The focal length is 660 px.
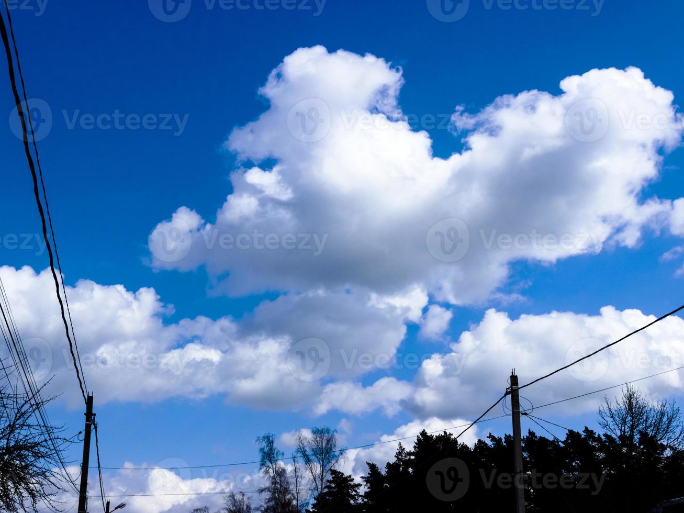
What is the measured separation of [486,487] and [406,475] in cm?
1034

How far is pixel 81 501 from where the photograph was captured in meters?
22.0

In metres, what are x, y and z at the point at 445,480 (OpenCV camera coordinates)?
(7.79, 16.94, 49.43)

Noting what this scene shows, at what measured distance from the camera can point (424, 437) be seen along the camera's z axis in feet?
178

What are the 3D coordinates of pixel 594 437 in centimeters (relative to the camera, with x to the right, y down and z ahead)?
(1861, 1335, 4826)

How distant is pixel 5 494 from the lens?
12.5 metres

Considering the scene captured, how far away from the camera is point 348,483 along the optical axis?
61367mm

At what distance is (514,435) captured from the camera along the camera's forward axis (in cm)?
1634

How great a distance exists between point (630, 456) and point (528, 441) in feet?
24.4

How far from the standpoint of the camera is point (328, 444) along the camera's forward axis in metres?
60.9

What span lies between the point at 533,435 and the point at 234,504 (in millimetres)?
38253

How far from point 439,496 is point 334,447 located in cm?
1432

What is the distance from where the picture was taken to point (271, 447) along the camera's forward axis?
62214 mm

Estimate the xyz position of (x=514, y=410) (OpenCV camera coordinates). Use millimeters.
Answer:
(4350, 3884, 16479)

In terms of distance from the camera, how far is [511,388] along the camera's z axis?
16823 millimetres

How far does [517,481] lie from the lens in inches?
613
